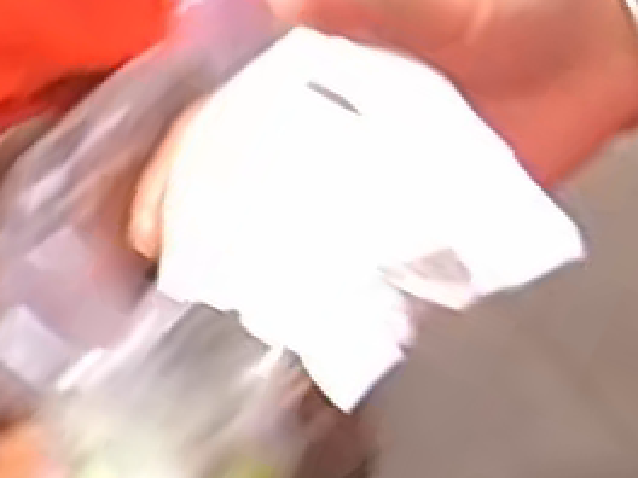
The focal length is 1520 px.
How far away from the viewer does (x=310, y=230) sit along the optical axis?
0.393 metres

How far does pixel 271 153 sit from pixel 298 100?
0.61 inches

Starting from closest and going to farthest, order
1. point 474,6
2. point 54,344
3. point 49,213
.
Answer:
1. point 474,6
2. point 54,344
3. point 49,213

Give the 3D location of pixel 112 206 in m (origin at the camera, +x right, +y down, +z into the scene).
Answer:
(-0.092, -0.015, 0.681)

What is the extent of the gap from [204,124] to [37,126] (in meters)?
0.387

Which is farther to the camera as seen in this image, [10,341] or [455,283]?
[10,341]

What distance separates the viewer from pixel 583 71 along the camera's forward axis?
1.293 feet

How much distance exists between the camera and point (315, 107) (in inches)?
15.55

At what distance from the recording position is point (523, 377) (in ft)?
4.389

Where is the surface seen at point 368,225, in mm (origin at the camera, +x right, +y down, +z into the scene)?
(13, -3, 398)

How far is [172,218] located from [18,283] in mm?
271

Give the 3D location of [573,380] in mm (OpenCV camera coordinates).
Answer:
(225, 125, 1341)

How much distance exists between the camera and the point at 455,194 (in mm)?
396

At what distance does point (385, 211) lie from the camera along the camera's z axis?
397 mm

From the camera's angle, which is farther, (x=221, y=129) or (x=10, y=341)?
(x=10, y=341)

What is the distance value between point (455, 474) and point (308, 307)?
97.7cm

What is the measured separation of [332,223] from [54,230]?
0.296m

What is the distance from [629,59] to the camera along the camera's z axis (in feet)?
1.303

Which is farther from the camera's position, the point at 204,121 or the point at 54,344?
the point at 54,344

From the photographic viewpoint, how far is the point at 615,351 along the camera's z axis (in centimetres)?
134.2

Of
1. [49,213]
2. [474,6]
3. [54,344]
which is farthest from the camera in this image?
[49,213]

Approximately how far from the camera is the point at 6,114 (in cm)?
76.0
